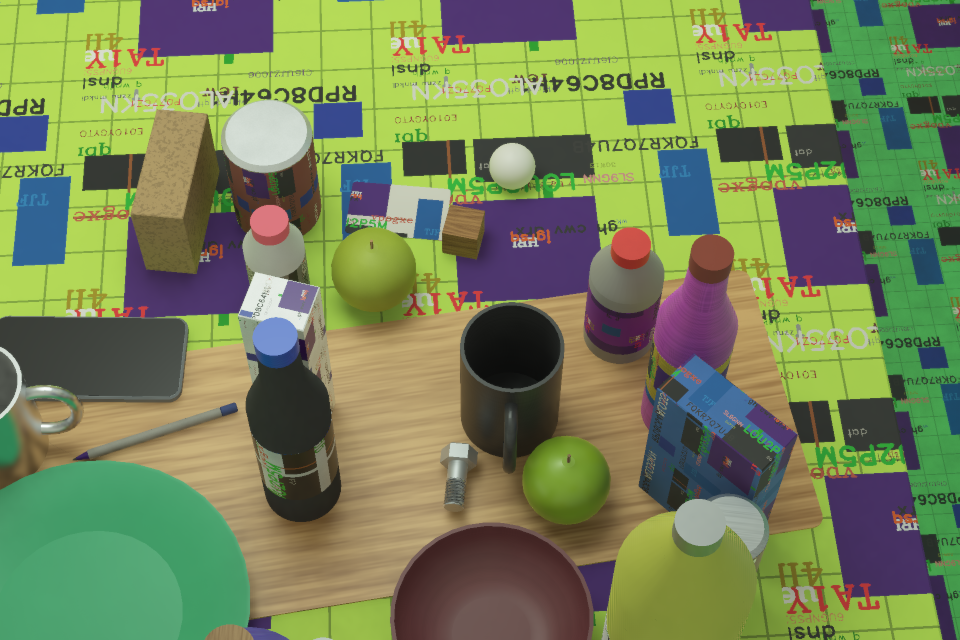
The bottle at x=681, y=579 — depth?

about 3.4 ft

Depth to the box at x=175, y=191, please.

about 4.6 ft

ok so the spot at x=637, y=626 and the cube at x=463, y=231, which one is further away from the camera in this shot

the cube at x=463, y=231

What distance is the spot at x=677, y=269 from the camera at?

about 4.8 ft

